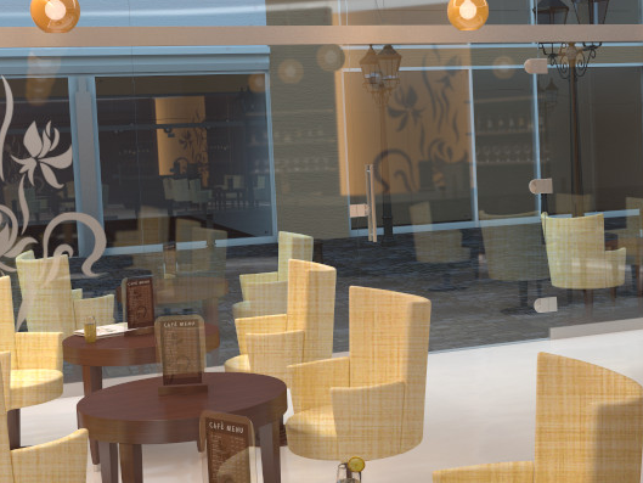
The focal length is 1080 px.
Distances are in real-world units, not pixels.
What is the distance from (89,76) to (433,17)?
2.69 metres

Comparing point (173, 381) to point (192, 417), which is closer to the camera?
point (192, 417)

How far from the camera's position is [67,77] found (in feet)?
25.8

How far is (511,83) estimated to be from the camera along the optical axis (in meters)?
8.74

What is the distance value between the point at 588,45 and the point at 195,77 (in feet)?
10.9

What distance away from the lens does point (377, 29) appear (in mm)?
8404

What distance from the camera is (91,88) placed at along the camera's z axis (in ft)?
25.9

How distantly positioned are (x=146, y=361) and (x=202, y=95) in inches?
110

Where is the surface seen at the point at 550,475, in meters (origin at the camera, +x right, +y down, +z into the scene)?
(0.71, 0.73, 3.33)

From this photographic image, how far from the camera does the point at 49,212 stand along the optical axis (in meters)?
7.88

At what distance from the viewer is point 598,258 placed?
9061 millimetres

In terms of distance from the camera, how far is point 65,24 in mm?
6825

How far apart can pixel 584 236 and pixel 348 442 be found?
494 cm

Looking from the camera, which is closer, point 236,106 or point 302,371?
point 302,371

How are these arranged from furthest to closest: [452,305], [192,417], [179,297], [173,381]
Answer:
[452,305]
[179,297]
[173,381]
[192,417]

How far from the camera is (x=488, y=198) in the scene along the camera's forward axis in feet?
28.7

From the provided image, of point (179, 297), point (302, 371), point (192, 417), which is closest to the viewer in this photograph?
point (192, 417)

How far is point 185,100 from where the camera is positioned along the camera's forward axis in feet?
26.5

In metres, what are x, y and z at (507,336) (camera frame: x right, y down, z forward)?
(1.54, 0.79, 8.89)

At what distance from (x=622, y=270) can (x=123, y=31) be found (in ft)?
15.0

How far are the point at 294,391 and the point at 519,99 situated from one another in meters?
4.44

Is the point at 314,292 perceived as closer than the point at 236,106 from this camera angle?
Yes

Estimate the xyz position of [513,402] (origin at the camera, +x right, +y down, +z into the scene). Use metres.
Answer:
(1.25, 1.04, 6.95)
